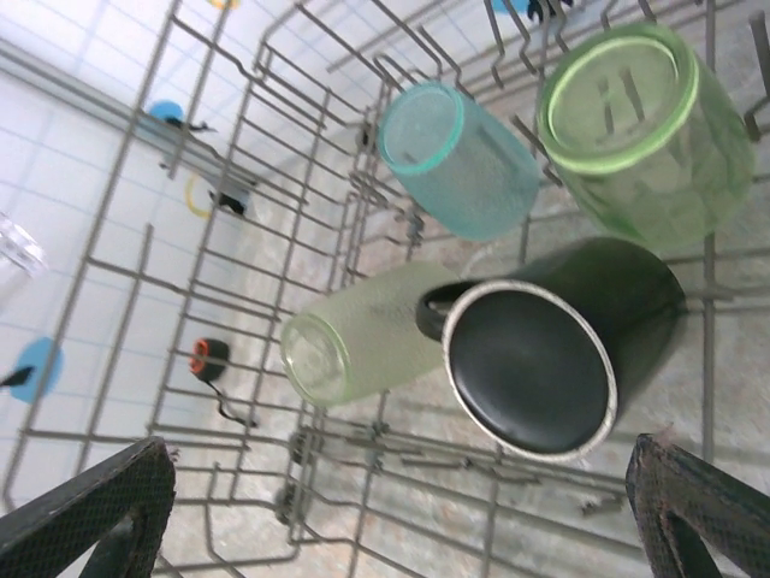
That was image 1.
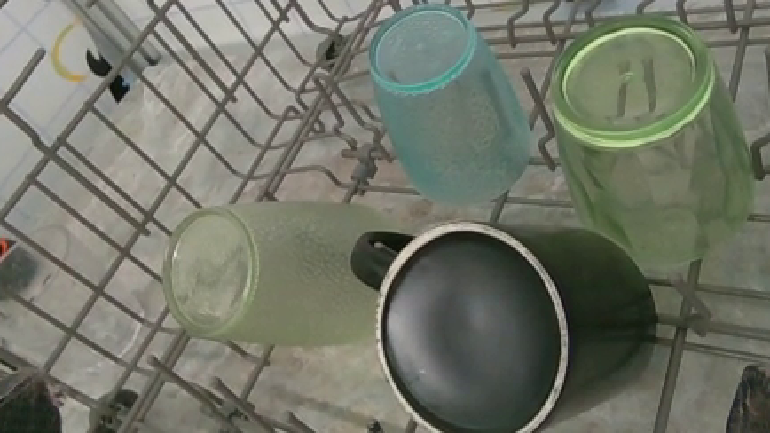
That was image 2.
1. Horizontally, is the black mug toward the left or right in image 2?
right
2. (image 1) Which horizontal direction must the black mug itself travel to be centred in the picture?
left
